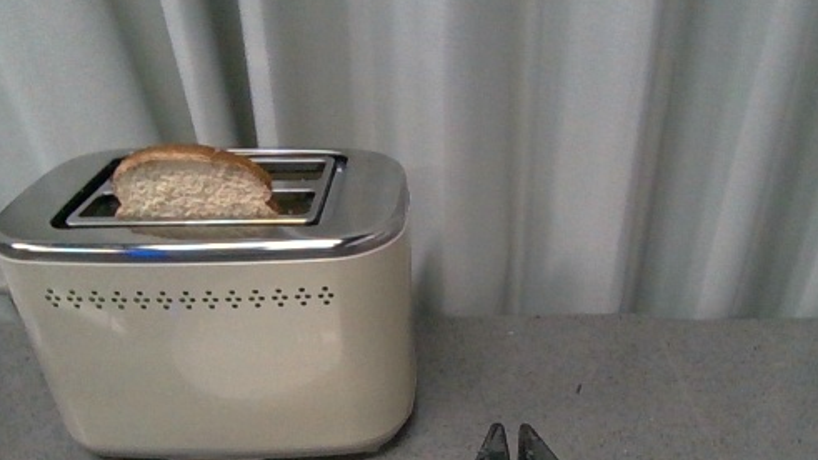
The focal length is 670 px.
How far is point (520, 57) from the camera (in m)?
0.551
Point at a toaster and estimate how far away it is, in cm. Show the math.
Pixel: (210, 342)
Endpoints: (20, 315), (410, 297)
Apparent size = sqrt((410 - 20)**2 + (315 - 297)**2) = 390 px
Actual size ~ 23.9 cm
Distance = focal length * actual size / apparent size = 670 * 23.9 / 390 = 41.1 cm
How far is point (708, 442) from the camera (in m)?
0.494
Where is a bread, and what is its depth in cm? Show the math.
Pixel: (180, 180)
Endpoints: (112, 182), (270, 182)
Apparent size = 270 - 112 = 158 px
Actual size ~ 9.2 cm
Distance = focal length * actual size / apparent size = 670 * 9.2 / 158 = 39.0 cm
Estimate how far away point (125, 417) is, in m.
0.443
